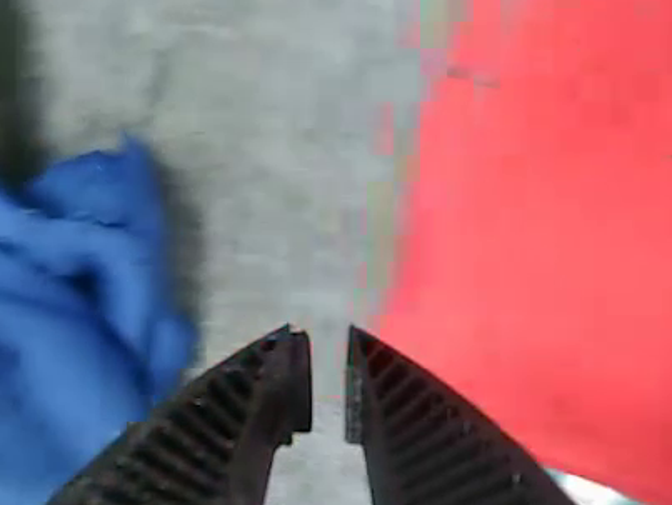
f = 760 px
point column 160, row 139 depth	9 in
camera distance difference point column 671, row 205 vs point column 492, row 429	3 in
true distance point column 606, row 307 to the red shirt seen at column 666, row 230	1 in
